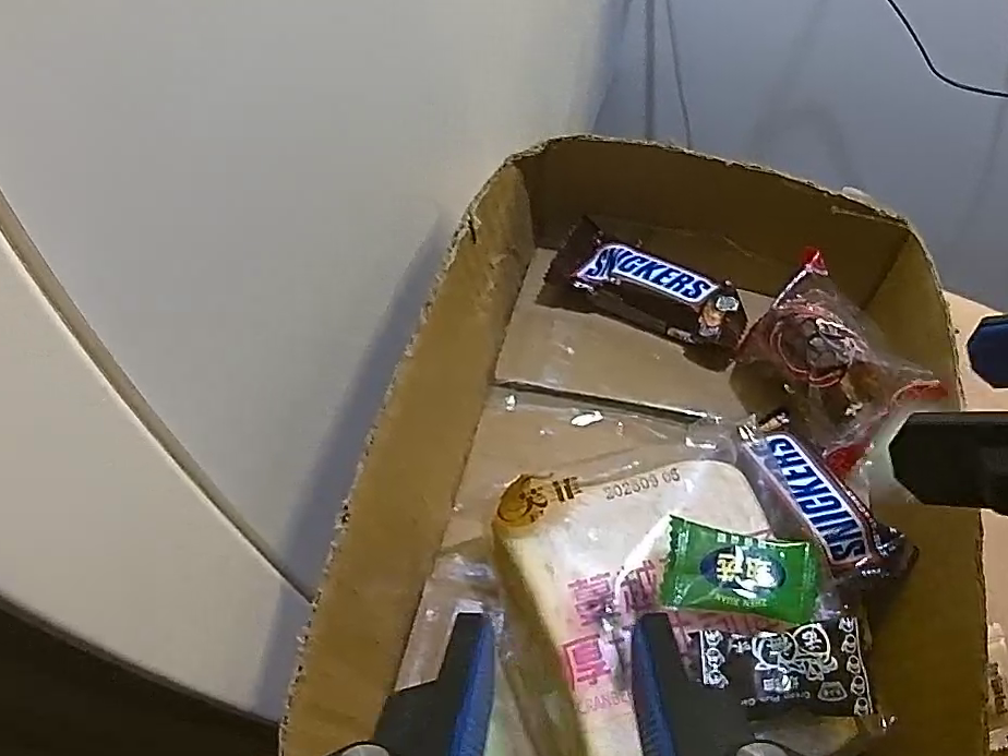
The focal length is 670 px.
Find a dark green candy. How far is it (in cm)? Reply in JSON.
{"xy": [739, 571], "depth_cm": 17.2}
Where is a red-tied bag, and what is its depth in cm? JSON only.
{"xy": [816, 340], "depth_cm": 21.5}
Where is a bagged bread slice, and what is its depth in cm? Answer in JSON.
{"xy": [575, 597], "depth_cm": 17.4}
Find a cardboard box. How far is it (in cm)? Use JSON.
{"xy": [399, 500], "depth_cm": 18.4}
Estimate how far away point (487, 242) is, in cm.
23.0
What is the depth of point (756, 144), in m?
0.648
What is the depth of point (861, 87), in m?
0.552
